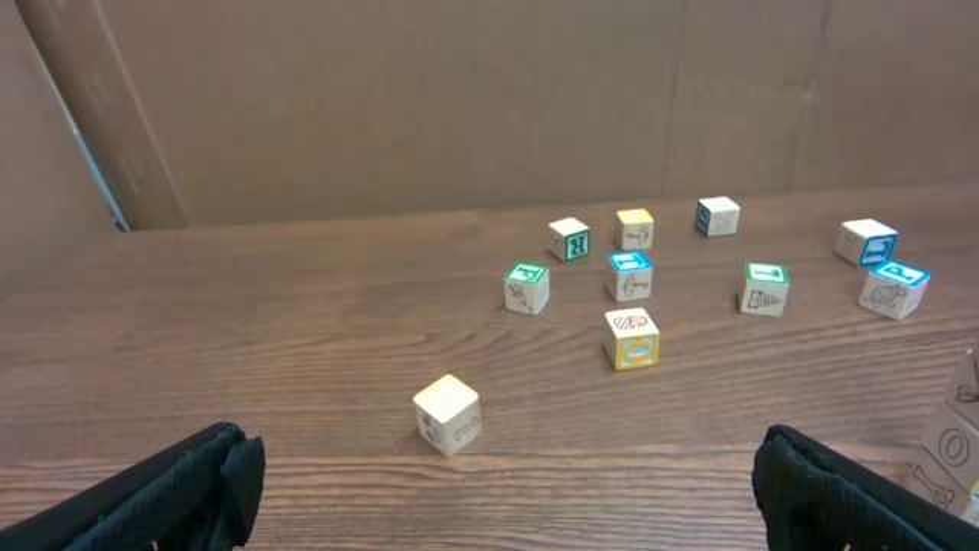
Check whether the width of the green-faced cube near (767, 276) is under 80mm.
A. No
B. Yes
B. Yes
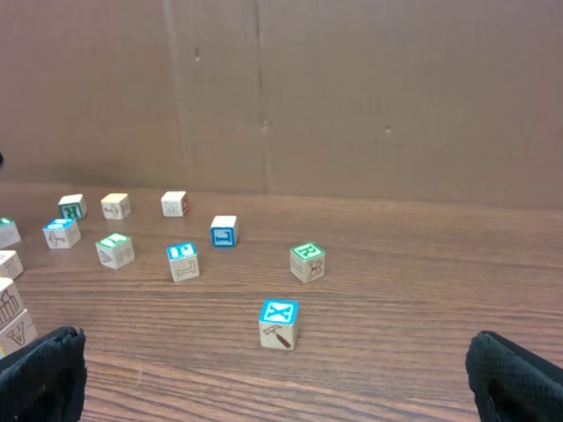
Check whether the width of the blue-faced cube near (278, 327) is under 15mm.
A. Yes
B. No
B. No
